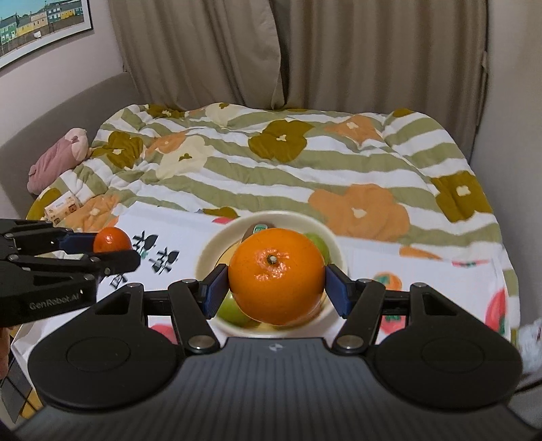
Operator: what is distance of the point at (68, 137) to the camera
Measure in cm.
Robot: Around 85 cm.
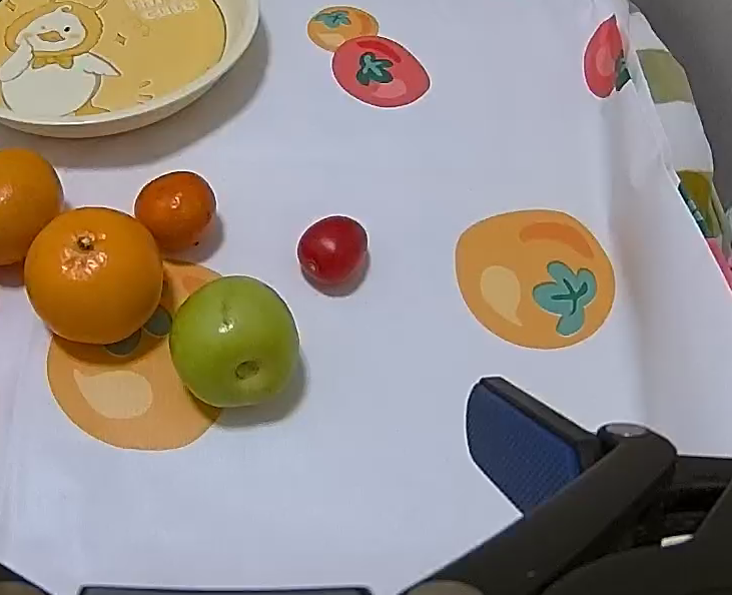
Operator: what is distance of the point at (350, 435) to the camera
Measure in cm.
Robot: Around 32 cm.
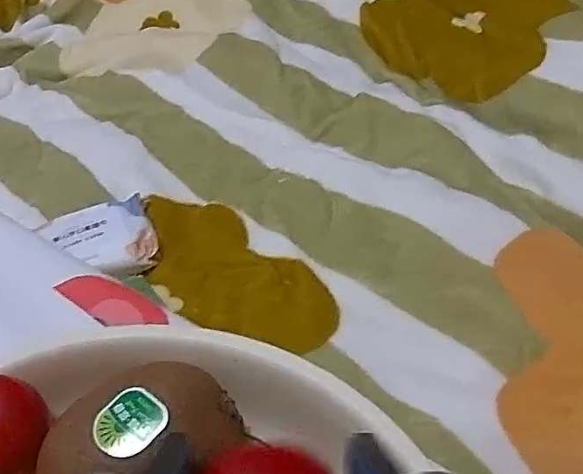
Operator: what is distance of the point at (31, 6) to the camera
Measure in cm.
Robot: Around 95 cm.
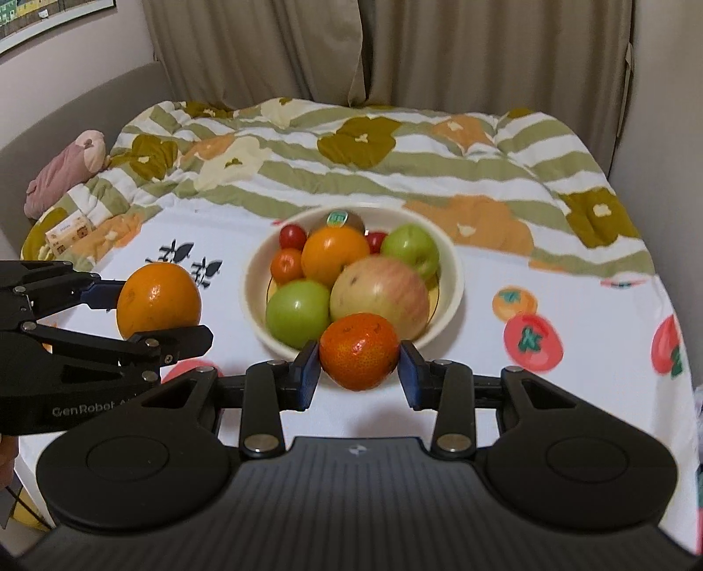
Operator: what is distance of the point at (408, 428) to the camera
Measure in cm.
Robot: Around 21 cm.
